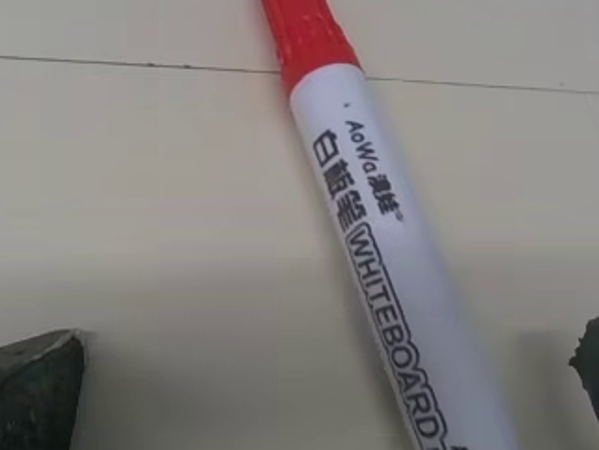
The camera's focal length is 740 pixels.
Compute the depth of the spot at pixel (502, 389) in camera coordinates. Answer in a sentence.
The spot at pixel (502, 389) appears at a camera distance of 11.4 centimeters.

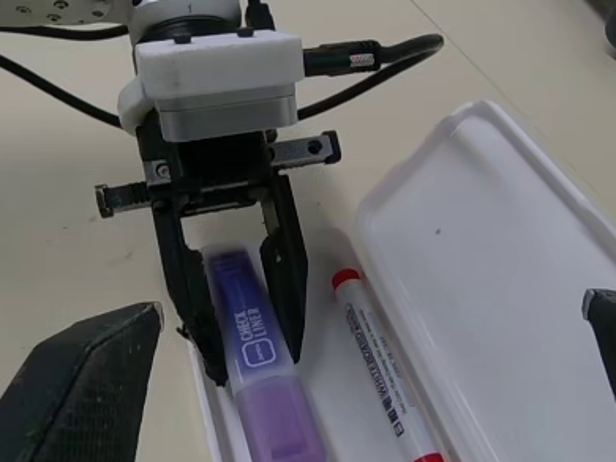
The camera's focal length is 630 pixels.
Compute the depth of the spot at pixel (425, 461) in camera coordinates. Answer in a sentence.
The spot at pixel (425, 461) appears at a camera distance of 23.1 centimeters.

